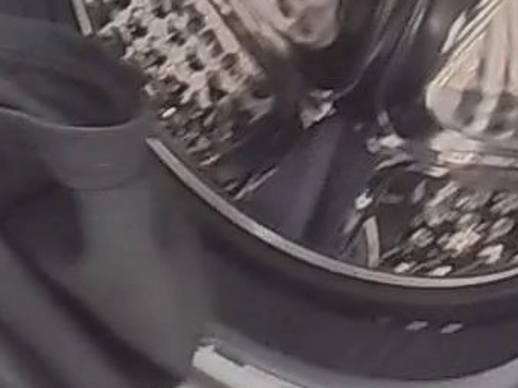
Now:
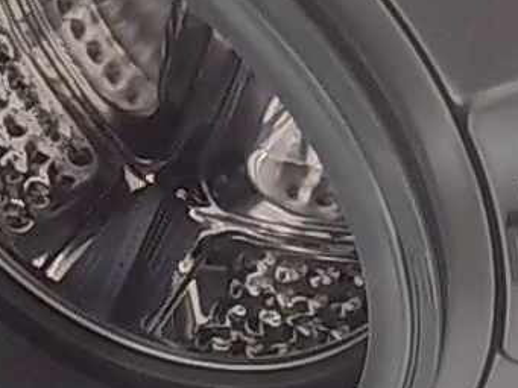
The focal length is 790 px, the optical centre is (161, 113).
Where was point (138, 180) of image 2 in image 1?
[316, 113]
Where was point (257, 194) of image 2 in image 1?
[435, 123]
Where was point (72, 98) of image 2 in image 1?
[247, 33]
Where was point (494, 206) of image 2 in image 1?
out of view
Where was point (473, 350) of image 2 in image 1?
out of view
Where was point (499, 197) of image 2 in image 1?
out of view
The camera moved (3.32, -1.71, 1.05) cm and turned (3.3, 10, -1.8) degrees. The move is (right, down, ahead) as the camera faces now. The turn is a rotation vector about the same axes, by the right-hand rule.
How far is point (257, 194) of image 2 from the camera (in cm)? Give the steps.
Same point in image 1: (435, 123)
Lens distortion: too large to triangulate
Estimated depth ≈ 61.5 cm
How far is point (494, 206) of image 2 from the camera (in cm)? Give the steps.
Same point in image 1: out of view, so can't triangulate
Estimated depth ≈ 19.9 cm
